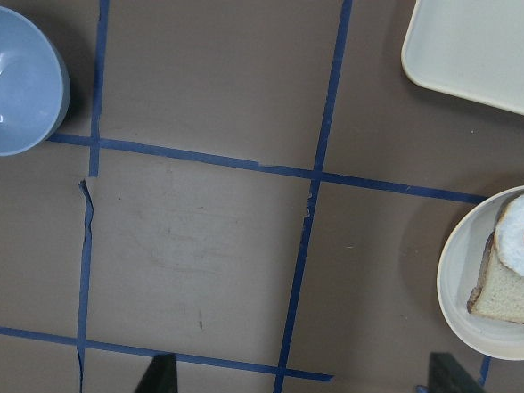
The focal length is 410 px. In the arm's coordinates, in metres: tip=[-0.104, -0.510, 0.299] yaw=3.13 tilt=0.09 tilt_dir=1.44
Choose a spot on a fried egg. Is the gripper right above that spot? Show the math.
Fried egg: pixel (523, 227)
Spot straight below the gripper: (281, 213)
Error right in the picture: about 0.252 m
Error up in the picture: about -0.011 m
Picture right, in the arm's axes = (cos(yaw), sin(yaw)) = (cos(3.13), sin(3.13)) = (-1.000, 0.012)
Picture up, in the arm's axes = (-sin(yaw), cos(yaw)) = (-0.012, -1.000)
Move = error right * picture right + error up * picture up = 0.252 * (-1.000, 0.012) + (-0.011) * (-0.012, -1.000) = (-0.252, 0.014) m
Target = tip + move = (-0.104, -0.510) + (-0.252, 0.014) = (-0.356, -0.496) m
Distance to move = sqrt((-0.252)^2 + 0.014^2) = 0.252 m
Lined up (within 0.02 m)? 0.252 >= 0.02, so no
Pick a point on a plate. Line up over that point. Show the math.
Plate: pixel (499, 339)
Spot straight below the gripper: (281, 213)
Error right in the picture: about 0.252 m
Error up in the picture: about -0.148 m
Picture right, in the arm's axes = (cos(yaw), sin(yaw)) = (cos(3.13), sin(3.13)) = (-1.000, 0.012)
Picture up, in the arm's axes = (-sin(yaw), cos(yaw)) = (-0.012, -1.000)
Move = error right * picture right + error up * picture up = 0.252 * (-1.000, 0.012) + (-0.148) * (-0.012, -1.000) = (-0.250, 0.151) m
Target = tip + move = (-0.104, -0.510) + (-0.250, 0.151) = (-0.354, -0.359) m
Distance to move = sqrt((-0.250)^2 + 0.151^2) = 0.292 m
Lined up before moving (within 0.02 m)? 0.292 >= 0.02, so no
